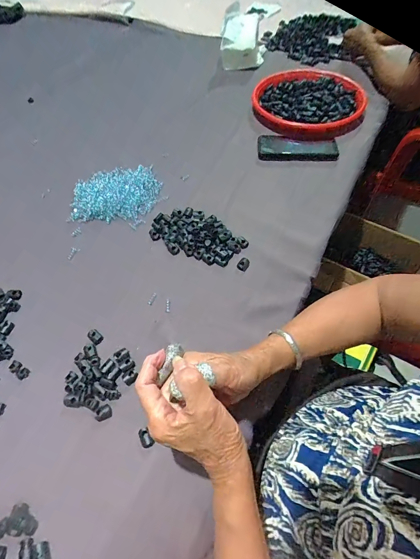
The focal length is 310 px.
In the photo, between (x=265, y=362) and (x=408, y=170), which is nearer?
(x=265, y=362)

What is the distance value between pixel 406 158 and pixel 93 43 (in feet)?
3.966

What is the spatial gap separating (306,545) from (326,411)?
13.9 cm

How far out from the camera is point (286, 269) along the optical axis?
510mm

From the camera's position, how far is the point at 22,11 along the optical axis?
1.258 metres

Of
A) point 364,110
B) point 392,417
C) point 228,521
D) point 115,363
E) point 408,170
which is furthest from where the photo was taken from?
point 408,170

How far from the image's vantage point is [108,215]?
22.74 inches

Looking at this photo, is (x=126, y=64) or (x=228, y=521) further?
(x=126, y=64)

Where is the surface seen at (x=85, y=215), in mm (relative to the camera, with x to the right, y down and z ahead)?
(-232, -119, 584)

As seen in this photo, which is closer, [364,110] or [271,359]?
[271,359]

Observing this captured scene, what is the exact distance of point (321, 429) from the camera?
0.369 m

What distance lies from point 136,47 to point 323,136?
82.8 cm

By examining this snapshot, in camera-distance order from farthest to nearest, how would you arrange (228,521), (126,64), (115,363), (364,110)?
(126,64), (364,110), (115,363), (228,521)

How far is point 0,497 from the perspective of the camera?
0.499m

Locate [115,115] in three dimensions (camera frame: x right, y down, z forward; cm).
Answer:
(-39.9, -69.4, 132.6)

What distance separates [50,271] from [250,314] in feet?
1.255

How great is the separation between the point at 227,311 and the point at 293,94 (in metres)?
0.606

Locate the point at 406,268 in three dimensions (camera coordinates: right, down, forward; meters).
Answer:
(0.616, -0.034, 0.983)

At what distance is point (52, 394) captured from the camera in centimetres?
59.9

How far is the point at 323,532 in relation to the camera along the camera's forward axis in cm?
28.9

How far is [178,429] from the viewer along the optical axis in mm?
275

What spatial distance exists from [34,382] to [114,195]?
1.262ft

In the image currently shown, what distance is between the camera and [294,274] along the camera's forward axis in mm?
505
